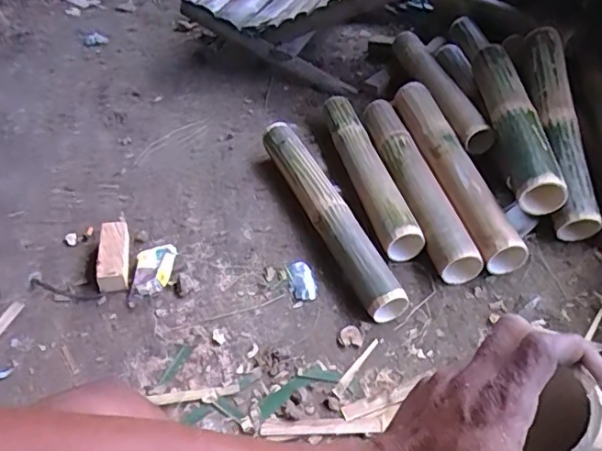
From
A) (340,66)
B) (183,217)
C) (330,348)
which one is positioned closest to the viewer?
(330,348)

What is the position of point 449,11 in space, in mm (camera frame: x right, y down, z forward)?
(498, -720, 1880)

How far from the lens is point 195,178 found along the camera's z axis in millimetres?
1190

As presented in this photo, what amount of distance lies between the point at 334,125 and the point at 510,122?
1.254 ft

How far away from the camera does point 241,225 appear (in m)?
1.067

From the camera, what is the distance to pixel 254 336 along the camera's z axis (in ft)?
2.900

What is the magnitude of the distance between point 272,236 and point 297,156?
0.582 feet

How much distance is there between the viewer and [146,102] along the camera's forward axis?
1.545m

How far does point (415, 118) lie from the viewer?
3.961ft

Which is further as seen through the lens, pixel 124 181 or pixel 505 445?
pixel 124 181

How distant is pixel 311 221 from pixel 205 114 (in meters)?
0.578

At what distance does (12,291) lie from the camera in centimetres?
98.3

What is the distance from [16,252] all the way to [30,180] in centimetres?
26.0

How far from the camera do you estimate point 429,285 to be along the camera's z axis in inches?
37.20

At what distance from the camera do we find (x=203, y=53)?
5.852ft

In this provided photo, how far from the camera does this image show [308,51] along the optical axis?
5.867 ft

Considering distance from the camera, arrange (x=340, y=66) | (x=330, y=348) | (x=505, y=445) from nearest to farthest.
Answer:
(x=505, y=445) → (x=330, y=348) → (x=340, y=66)

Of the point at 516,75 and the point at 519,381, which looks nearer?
the point at 519,381

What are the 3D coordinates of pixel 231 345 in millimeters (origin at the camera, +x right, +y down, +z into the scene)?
(-108, 187, 875)

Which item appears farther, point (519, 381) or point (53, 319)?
point (53, 319)

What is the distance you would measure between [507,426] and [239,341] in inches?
25.29

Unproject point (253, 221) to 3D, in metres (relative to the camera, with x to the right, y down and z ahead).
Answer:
(-0.090, -0.008, 1.071)

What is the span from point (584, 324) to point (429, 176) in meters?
0.367
